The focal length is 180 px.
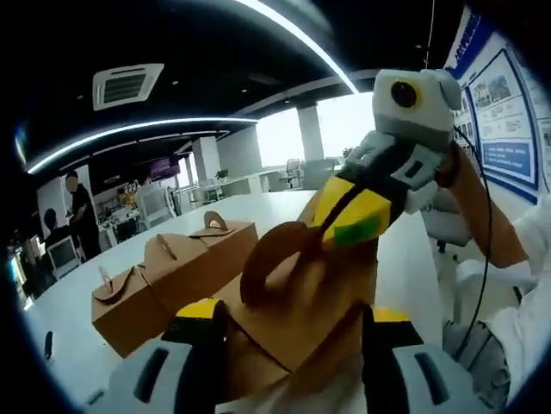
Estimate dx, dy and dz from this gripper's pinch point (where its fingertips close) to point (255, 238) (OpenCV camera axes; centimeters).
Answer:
(-5.4, -2.1, 17.9)

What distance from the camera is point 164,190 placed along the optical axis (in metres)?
2.024

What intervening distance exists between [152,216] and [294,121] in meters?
4.120

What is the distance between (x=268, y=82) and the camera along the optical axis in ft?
9.484

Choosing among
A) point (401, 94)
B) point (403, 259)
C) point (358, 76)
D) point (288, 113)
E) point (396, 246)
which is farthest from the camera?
point (288, 113)

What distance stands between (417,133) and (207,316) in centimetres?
19.8

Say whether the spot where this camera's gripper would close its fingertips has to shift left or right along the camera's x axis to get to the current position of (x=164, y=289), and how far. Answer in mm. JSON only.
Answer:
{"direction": "left", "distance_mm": 141}

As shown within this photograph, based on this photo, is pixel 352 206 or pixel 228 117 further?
pixel 228 117

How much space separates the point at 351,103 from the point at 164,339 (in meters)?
4.658

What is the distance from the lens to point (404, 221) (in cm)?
40.3

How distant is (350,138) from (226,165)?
4.063m

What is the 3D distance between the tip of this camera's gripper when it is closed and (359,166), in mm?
107

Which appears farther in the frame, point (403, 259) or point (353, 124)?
point (353, 124)

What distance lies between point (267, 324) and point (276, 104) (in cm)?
516.3

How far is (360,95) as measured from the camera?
10.652 feet

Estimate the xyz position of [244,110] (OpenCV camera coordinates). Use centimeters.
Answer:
(-117.2, -288.5, 401.9)

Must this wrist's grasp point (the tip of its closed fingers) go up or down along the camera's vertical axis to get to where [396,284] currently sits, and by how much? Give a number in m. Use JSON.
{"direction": "down", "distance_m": 0.037}

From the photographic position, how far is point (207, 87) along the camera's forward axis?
236.5cm

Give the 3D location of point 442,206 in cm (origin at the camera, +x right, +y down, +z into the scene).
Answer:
(124.6, -11.9, 107.3)

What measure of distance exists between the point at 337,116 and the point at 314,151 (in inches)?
42.75

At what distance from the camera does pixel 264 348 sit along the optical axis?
0.264 feet

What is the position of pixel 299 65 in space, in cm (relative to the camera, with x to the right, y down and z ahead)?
(18.7, -282.1, 240.3)

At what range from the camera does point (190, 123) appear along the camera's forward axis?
3.781 metres

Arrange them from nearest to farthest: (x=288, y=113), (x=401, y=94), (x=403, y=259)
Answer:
1. (x=401, y=94)
2. (x=403, y=259)
3. (x=288, y=113)

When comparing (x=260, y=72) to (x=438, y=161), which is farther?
(x=260, y=72)

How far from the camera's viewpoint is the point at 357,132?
3645mm

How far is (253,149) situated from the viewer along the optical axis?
5.182 meters
